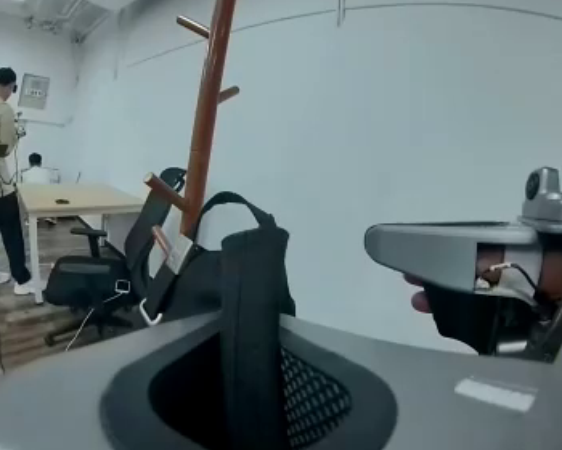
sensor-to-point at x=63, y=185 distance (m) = 1.84
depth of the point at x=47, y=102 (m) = 2.55
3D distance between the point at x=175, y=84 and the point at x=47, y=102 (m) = 3.14
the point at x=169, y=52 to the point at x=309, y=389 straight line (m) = 2.54
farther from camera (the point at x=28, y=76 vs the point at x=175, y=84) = point at x=28, y=76
